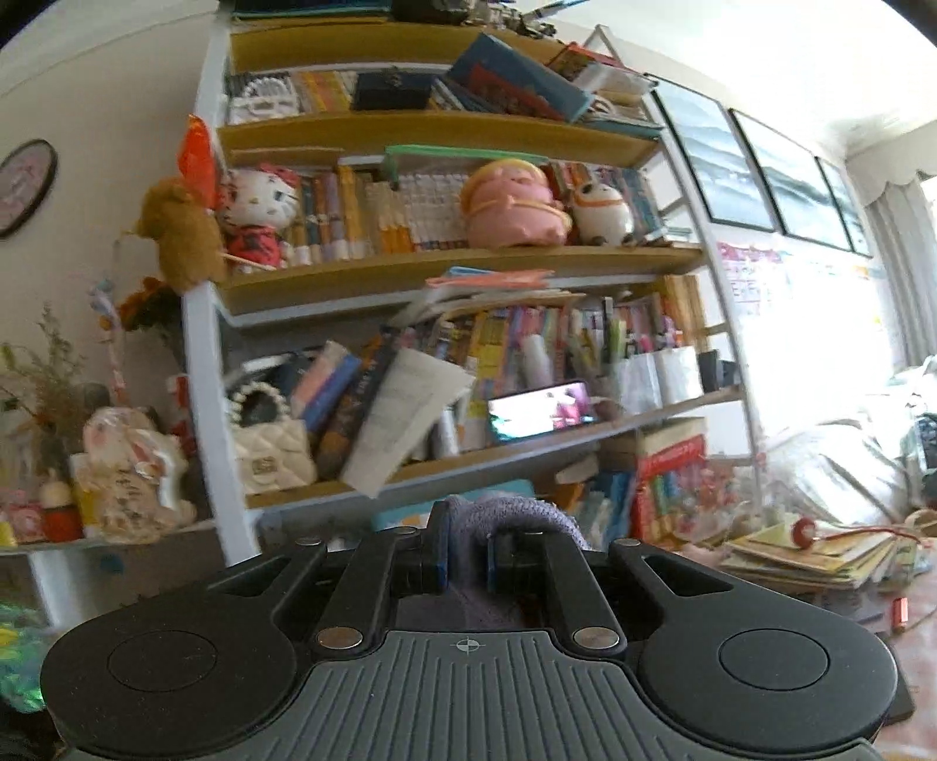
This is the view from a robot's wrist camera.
For my lab report, what is the width of the phone at (557, 408)?
The phone at (557, 408): about 6.6 cm.
Find the distance between the bookshelf at (258, 310) and the camera.
Roughly 60.0 cm from the viewpoint.
What is the length of the phone at (557, 408) at its widest or tallest, whichever is longer?
It's 15.4 cm long.
